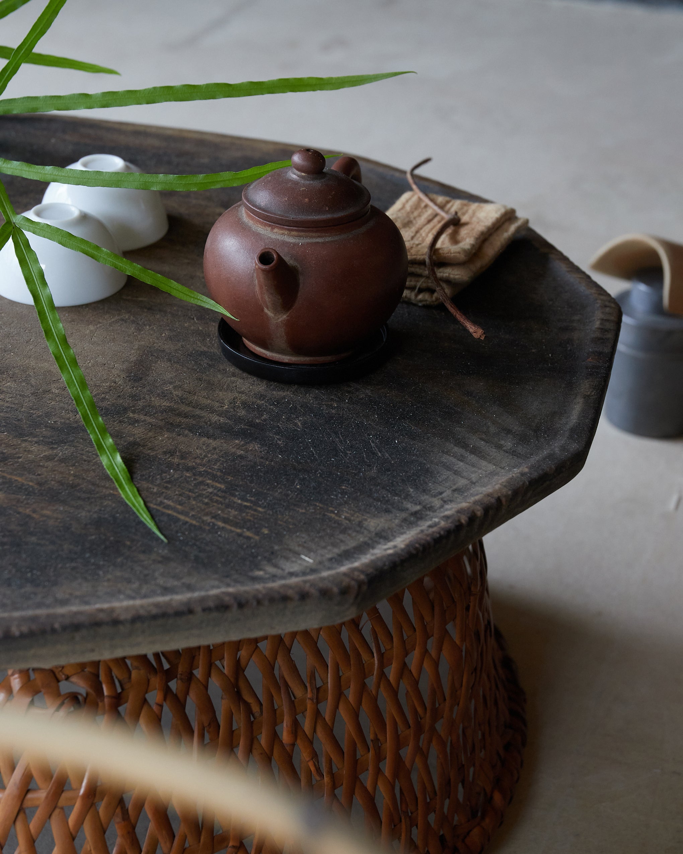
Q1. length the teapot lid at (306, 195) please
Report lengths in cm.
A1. about 4.8 cm

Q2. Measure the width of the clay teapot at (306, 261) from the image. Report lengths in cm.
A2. about 8.2 cm

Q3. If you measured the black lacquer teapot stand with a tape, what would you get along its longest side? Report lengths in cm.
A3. about 6.5 cm

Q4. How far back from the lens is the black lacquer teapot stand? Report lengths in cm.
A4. about 52.7 cm

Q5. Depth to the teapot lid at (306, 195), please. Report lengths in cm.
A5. about 50.1 cm

